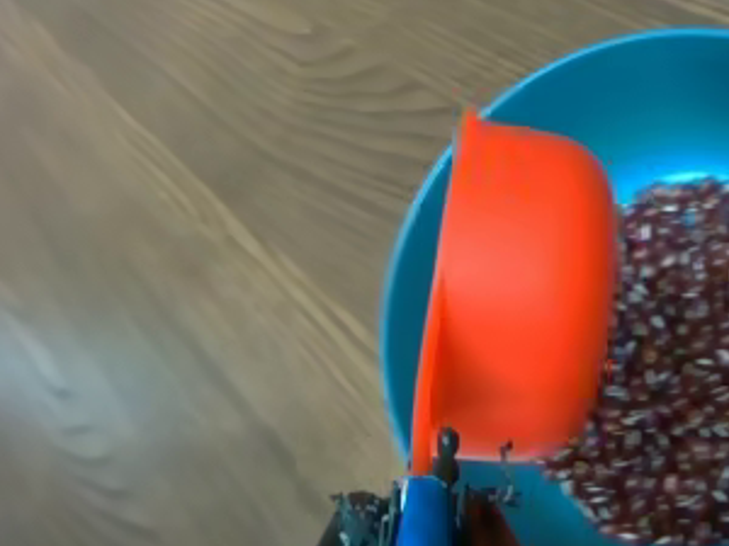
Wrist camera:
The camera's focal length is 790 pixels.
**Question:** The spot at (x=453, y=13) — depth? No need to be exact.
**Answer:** I'd say 42 cm.

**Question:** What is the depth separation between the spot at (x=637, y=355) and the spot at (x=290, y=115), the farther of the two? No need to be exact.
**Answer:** 22 cm behind.

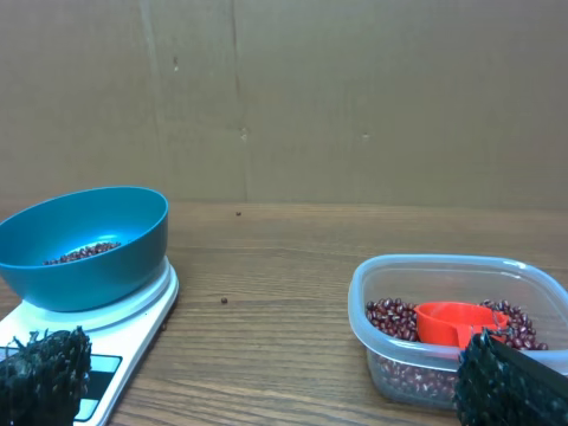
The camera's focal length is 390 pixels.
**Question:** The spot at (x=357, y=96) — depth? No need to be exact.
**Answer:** I'd say 56 cm.

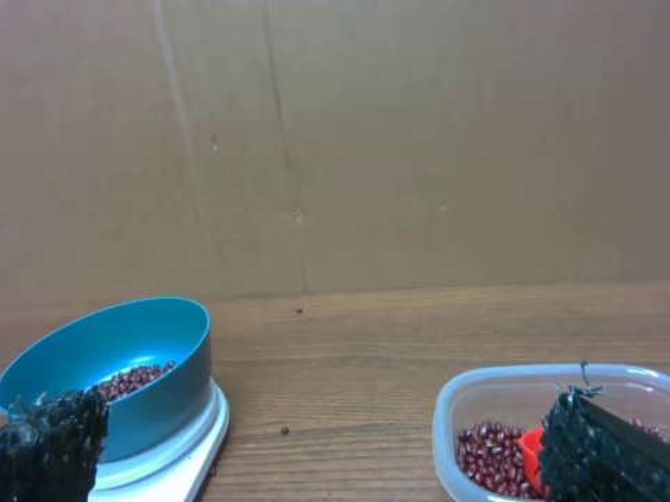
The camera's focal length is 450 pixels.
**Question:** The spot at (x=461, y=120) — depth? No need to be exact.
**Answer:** I'd say 53 cm.

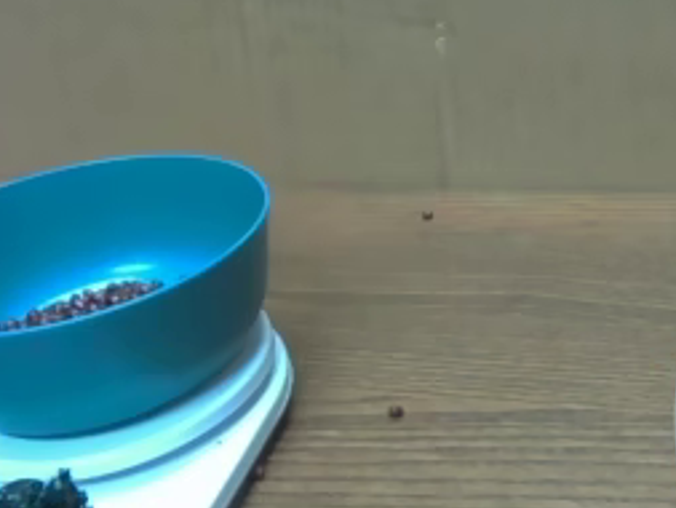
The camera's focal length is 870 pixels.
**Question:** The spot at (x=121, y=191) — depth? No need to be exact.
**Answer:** I'd say 48 cm.

